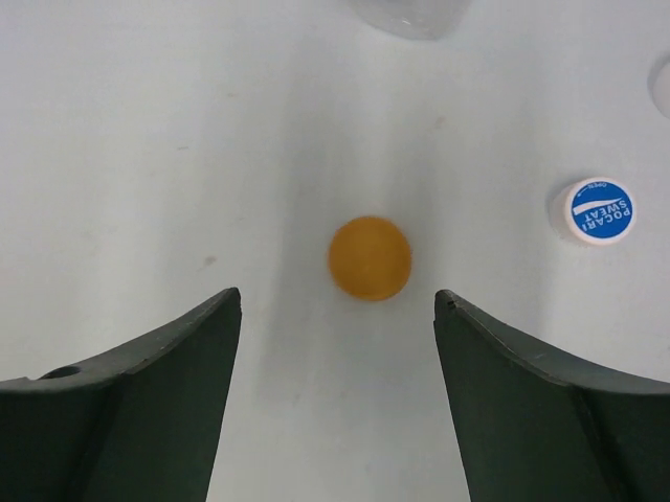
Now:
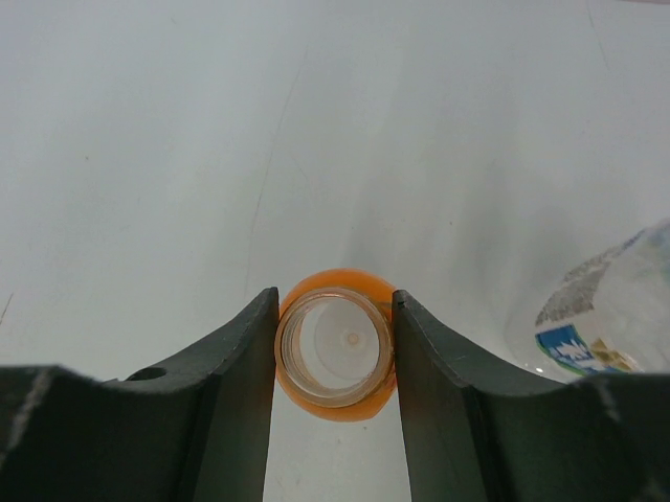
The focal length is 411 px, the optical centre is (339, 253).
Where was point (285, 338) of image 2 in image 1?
moved
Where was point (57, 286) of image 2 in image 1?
out of view
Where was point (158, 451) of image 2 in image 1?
on the gripper
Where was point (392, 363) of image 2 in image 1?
moved
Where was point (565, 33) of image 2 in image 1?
out of view
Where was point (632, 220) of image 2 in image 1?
out of view
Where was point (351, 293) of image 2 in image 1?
moved
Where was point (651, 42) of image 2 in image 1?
out of view
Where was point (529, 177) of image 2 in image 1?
out of view
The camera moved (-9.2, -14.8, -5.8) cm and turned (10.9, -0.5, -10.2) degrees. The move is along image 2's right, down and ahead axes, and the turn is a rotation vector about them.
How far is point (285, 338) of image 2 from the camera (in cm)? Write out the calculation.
In image 1: it moved, so can't triangulate
Depth by eye ≈ 14.6 cm
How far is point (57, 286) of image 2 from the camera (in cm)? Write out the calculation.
In image 1: out of view, so can't triangulate
Depth by eye ≈ 33.9 cm
